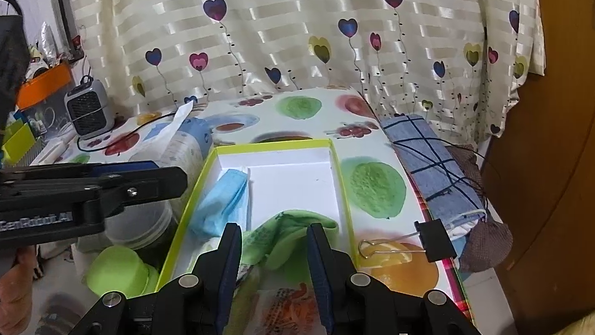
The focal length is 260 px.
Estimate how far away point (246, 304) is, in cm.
15.8
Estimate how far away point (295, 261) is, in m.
0.18
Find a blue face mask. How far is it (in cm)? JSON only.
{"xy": [225, 203], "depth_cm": 24.4}
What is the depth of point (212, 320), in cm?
6.5
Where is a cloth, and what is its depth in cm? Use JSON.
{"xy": [452, 199], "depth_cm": 46.4}
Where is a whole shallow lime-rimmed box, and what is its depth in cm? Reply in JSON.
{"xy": [299, 173], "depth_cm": 31.6}
